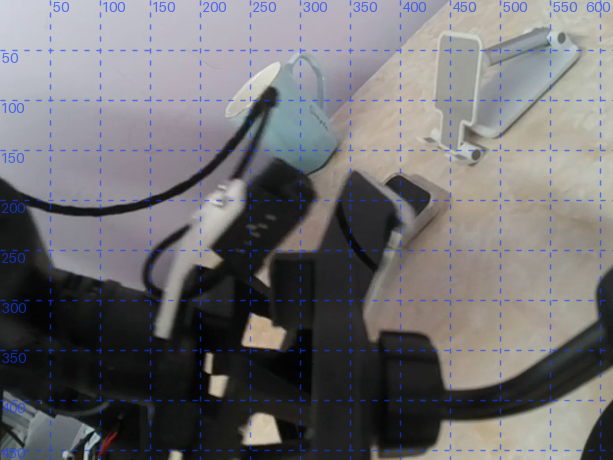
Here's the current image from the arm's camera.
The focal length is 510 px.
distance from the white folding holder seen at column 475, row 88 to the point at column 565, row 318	0.188 m.
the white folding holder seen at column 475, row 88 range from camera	0.364 m.
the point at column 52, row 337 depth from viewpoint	0.209 m.
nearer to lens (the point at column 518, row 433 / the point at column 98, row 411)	The point at column 518, row 433.
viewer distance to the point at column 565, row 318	0.255 m.
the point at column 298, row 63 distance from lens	0.643 m.
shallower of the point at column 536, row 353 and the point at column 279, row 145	The point at column 536, row 353.
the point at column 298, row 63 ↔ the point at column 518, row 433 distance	0.530 m.
